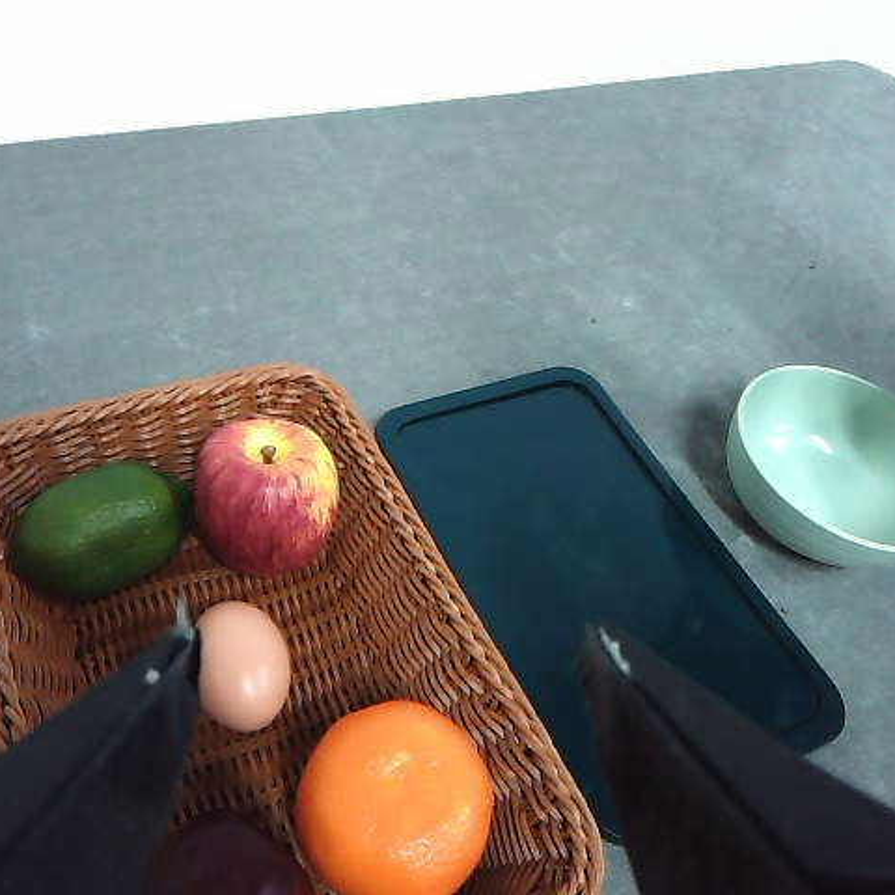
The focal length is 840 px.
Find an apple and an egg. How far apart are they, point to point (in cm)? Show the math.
Apple: pixel (267, 480), depth ≈ 38.7 cm
Egg: pixel (247, 657), depth ≈ 36.6 cm
Gap in the image plane ≈ 7.6 cm
Depth gap = 38.7 - 36.6 = 2.1 cm
Distance = √(gap in the image plane² + depth gap²) = √(7.6² + 2.1²) = 7.9 cm
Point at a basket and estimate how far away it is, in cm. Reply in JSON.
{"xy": [379, 623], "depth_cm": 41.6}
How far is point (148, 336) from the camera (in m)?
0.545
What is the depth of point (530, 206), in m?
0.712
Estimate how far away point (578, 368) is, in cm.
59.2
